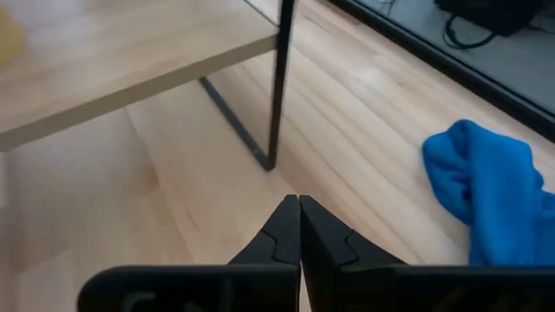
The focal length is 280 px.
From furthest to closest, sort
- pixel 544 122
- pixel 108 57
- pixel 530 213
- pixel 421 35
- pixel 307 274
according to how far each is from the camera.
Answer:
pixel 421 35 → pixel 544 122 → pixel 530 213 → pixel 108 57 → pixel 307 274

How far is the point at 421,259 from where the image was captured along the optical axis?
9.55 inches

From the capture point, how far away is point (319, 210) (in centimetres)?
9.0

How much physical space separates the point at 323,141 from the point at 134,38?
21.1cm

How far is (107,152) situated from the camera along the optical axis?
320 mm

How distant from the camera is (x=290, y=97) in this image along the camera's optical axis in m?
0.371

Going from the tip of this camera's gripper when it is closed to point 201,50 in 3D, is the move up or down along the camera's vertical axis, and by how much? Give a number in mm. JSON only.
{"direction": "up", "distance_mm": 86}

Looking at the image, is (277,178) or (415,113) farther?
(415,113)

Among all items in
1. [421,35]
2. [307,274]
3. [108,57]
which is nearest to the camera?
[307,274]

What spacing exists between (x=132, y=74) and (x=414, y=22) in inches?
96.68

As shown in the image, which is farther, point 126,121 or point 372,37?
point 372,37

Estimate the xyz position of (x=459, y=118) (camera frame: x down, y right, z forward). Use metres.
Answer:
(-0.049, 0.226, 0.344)

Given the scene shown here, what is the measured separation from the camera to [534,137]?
0.324 m

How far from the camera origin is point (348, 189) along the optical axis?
286 mm

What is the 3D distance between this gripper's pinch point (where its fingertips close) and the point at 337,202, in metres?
0.177

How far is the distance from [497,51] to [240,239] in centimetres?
234.2

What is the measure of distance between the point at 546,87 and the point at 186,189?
2.196 metres

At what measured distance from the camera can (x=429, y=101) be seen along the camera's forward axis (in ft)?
1.187

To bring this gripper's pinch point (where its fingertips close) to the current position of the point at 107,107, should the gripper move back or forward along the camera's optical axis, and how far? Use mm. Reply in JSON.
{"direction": "forward", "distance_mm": 49}

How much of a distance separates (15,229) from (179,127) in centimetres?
18.3

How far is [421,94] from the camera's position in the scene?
370 millimetres

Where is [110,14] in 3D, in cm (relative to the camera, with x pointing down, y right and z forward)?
(-10.7, -12.2, 20.8)

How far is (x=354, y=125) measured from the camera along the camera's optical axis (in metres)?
0.339

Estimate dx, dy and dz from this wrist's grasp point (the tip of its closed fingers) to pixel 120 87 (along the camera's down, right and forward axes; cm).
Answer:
(-5.9, -9.7, 4.8)

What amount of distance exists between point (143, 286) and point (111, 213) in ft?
0.920

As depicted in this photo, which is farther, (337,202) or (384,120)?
(384,120)

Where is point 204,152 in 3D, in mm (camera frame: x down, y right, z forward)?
(-6, -80, 317)
